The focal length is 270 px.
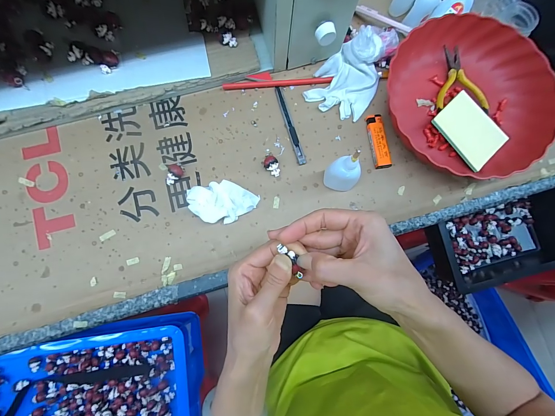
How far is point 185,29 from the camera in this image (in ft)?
1.353

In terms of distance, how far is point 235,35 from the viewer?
412mm

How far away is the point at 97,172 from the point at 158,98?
0.449 feet

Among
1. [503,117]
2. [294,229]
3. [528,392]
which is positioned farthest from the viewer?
[503,117]

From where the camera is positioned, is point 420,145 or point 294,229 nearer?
point 294,229

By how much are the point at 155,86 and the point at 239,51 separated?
13.1 centimetres

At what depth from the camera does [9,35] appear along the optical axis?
39.1 cm

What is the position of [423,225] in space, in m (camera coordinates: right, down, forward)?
(0.221, 0.026, 0.403)

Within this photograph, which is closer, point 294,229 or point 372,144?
point 294,229

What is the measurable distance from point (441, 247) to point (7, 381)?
0.970m

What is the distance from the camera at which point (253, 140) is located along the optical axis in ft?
1.329

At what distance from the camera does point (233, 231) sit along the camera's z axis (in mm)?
379

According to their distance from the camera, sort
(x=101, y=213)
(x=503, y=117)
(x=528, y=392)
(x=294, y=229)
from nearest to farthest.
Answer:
(x=294, y=229) → (x=528, y=392) → (x=101, y=213) → (x=503, y=117)

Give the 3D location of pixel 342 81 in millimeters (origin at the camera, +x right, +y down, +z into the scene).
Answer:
(98, -189, 410)

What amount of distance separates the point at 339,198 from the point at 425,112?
0.642 feet

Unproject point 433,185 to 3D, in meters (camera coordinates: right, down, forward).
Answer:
(0.234, -0.034, 0.401)

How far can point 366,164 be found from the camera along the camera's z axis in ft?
1.328

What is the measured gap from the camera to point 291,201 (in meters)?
0.390

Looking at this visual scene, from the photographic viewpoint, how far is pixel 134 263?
0.370 m

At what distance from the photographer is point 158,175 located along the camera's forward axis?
1.280ft

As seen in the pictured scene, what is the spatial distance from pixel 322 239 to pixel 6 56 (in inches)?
19.47

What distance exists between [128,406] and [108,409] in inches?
1.53

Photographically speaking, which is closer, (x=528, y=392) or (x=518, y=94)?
(x=528, y=392)
